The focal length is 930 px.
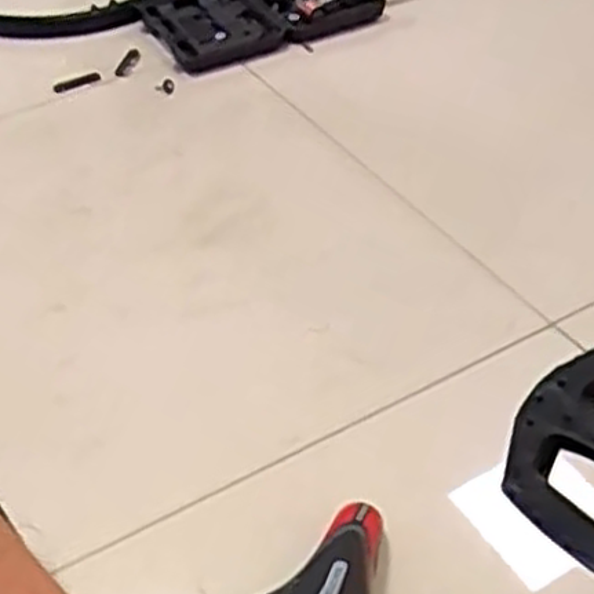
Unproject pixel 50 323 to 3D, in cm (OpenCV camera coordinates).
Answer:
(-29.3, 3.1, 108.8)

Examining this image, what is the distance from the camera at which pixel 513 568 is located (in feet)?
4.32

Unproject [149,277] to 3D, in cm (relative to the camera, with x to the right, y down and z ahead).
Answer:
(-18.3, -2.4, 114.4)

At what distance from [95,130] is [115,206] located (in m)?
0.21

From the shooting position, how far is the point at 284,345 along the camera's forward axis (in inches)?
40.62

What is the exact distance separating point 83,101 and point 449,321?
2.502ft

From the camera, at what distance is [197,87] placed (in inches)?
59.18

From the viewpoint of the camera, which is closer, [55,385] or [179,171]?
[55,385]

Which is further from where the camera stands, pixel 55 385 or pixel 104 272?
pixel 104 272

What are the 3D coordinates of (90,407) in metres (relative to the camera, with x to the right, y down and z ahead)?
(-0.225, 0.120, 1.000)

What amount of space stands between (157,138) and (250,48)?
0.904 feet

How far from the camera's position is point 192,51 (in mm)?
1561

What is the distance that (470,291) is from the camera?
3.663 feet

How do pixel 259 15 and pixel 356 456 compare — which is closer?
pixel 356 456

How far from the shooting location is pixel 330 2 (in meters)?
1.66

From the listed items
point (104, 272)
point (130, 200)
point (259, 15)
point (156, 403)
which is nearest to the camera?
point (156, 403)

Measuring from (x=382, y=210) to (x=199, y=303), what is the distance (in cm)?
29.1

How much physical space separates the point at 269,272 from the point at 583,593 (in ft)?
2.12

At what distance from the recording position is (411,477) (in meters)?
1.27

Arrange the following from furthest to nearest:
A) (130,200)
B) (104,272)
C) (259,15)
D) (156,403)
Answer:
(259,15) > (130,200) > (104,272) > (156,403)

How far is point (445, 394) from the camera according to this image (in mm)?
1224

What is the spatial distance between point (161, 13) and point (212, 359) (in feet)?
2.83

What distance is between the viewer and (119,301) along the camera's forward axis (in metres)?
1.12
